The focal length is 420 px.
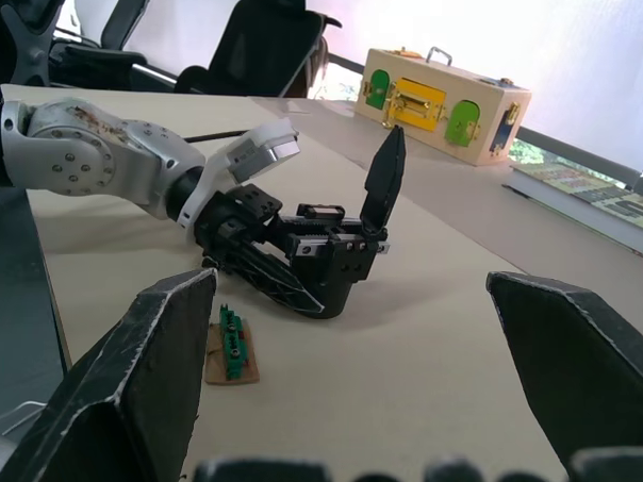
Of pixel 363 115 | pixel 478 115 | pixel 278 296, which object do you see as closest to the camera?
pixel 278 296

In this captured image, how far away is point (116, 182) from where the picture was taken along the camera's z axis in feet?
0.980

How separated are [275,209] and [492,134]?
0.550m

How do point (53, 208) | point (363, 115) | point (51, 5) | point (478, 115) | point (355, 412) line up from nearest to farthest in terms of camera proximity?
1. point (355, 412)
2. point (53, 208)
3. point (478, 115)
4. point (363, 115)
5. point (51, 5)

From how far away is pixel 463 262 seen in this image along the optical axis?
0.406 metres

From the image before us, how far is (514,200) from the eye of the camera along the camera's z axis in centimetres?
60.3

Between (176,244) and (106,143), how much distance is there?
0.093 metres

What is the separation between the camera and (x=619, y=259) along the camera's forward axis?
0.486 meters

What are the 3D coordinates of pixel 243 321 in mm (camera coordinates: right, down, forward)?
(-51, 53, 274)

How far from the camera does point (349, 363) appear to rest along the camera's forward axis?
0.263 meters

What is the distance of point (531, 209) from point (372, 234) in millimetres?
412

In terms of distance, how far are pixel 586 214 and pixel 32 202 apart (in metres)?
0.636

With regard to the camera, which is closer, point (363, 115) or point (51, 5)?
point (363, 115)

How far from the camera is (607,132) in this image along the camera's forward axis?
828mm

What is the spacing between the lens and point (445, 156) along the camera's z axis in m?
0.730

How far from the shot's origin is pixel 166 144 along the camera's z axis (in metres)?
0.309

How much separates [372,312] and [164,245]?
172 millimetres

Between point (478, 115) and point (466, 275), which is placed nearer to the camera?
point (466, 275)

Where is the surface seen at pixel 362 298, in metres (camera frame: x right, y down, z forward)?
(0.032, 0.045, 0.325)

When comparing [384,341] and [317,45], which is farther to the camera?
[317,45]

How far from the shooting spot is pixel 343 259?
10.36 inches

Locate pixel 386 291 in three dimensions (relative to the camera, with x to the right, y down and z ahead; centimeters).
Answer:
(5.3, 4.1, 33.9)

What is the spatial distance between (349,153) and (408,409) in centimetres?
45.7
